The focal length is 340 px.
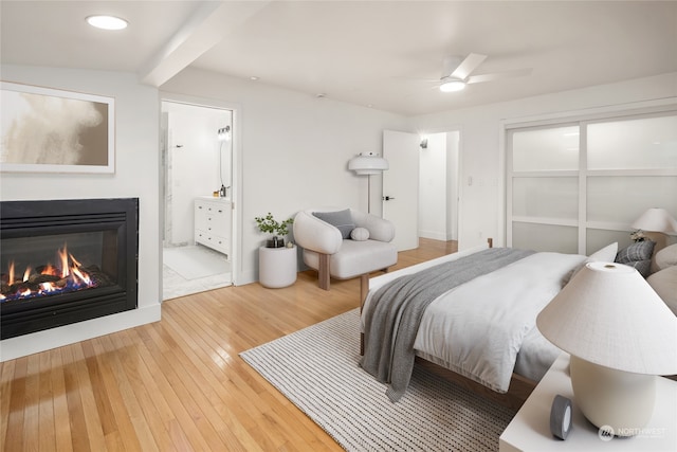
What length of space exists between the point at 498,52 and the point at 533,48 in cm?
28

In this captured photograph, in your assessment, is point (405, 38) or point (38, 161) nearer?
point (38, 161)

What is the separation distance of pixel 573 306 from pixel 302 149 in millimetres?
4051

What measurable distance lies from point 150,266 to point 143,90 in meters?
1.48

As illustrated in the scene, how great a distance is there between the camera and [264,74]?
148 inches

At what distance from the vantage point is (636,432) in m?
0.90

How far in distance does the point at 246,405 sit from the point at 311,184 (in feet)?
10.7

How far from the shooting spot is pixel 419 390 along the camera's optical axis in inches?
80.5

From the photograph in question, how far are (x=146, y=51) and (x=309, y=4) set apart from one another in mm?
1134

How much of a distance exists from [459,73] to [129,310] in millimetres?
3541

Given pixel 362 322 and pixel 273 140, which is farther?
pixel 273 140

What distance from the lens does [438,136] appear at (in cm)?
745

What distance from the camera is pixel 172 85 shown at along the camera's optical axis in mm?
3436

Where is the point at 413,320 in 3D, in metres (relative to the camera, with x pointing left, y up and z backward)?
(-0.42, -0.53, -1.91)

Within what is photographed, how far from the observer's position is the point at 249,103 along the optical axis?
402 centimetres

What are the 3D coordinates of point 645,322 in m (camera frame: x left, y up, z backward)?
(-0.75, -0.23, -0.83)

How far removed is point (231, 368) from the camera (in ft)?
7.43

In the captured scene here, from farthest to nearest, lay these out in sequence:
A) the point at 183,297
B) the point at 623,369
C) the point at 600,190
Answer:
the point at 600,190 → the point at 183,297 → the point at 623,369

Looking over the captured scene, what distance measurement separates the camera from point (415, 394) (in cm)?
200

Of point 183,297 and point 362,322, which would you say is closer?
point 362,322

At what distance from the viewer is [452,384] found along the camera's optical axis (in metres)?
2.11

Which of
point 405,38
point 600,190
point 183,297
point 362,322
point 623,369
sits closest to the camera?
point 623,369

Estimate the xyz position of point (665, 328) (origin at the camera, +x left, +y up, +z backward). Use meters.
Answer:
(-0.80, -0.25, -0.83)
